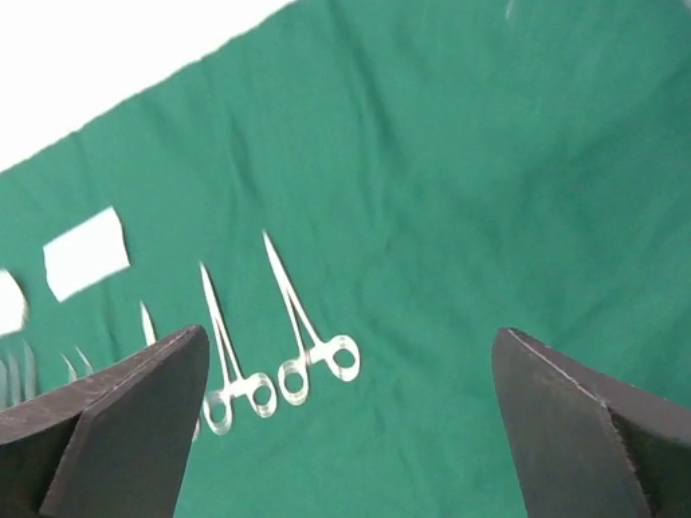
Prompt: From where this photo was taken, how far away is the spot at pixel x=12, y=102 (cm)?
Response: approx. 63.1 cm

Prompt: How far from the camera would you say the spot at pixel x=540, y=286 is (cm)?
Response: approx. 38.8 cm

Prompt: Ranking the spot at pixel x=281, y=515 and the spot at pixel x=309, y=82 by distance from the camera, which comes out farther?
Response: the spot at pixel x=309, y=82

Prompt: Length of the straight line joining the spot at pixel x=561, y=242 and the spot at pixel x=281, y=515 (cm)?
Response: approx. 30.1 cm

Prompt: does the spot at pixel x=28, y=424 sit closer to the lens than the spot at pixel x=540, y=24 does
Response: yes

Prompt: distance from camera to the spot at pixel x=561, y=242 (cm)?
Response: approx. 39.1 cm

